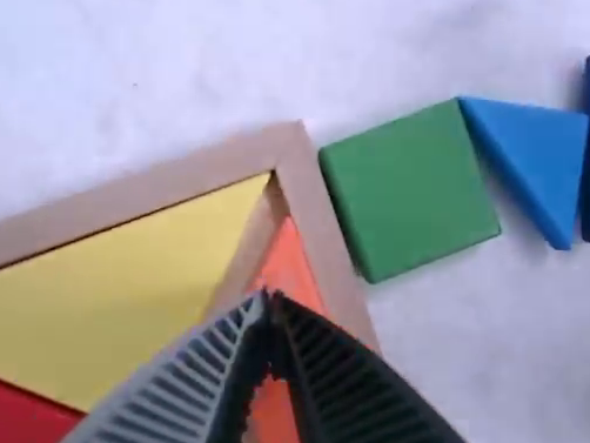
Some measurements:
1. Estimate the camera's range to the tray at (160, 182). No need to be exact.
Around 119mm.
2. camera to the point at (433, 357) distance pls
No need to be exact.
Around 135mm.
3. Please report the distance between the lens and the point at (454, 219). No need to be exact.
Roughly 124mm from the viewpoint.
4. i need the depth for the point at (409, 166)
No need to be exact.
That's 122mm.
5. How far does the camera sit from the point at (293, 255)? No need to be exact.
Roughly 124mm from the viewpoint.
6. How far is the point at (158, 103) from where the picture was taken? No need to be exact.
Close to 123mm.
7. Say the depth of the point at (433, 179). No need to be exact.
The camera is 123mm from the point at (433, 179).
